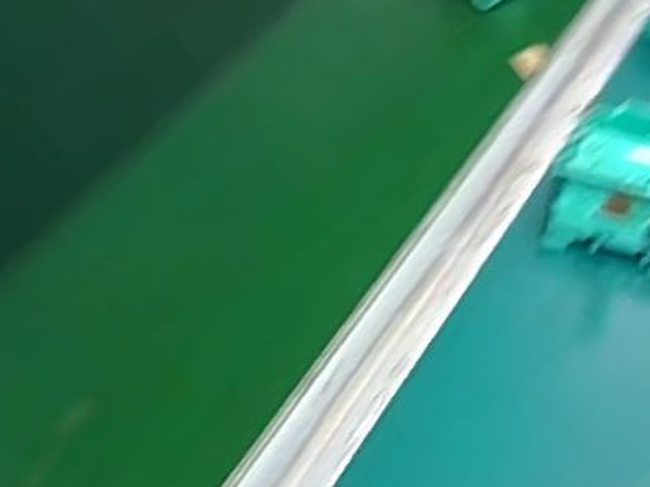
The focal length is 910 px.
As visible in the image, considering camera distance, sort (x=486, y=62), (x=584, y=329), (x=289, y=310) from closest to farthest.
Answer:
(x=584, y=329)
(x=486, y=62)
(x=289, y=310)

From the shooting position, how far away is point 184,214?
3.023 ft

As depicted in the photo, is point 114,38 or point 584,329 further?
point 114,38

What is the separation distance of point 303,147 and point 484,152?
41.7 centimetres

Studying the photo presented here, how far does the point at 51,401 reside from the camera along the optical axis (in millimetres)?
868

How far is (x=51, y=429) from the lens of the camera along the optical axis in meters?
0.861

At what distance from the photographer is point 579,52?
0.552 metres

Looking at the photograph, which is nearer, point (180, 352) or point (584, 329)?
point (584, 329)

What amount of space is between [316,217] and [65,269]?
0.229 m

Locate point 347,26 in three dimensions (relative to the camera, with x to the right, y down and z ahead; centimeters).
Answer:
(2.3, -20.1, 86.1)

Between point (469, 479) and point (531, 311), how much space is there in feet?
0.297

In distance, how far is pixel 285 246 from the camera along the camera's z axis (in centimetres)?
93.5

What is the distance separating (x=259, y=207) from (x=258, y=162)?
0.147ft

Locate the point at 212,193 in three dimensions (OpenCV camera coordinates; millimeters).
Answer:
(-103, -49, 922)

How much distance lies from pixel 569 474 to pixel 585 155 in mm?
164

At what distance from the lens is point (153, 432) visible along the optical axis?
89.4 cm

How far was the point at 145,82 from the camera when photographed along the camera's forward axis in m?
0.884

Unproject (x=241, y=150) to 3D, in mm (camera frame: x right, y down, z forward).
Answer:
(-76, -89, 915)

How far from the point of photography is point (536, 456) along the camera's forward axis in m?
0.453

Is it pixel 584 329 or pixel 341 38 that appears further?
pixel 341 38

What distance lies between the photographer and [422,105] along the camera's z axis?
89.0cm

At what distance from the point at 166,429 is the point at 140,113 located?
0.962 feet

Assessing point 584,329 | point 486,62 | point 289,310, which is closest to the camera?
point 584,329
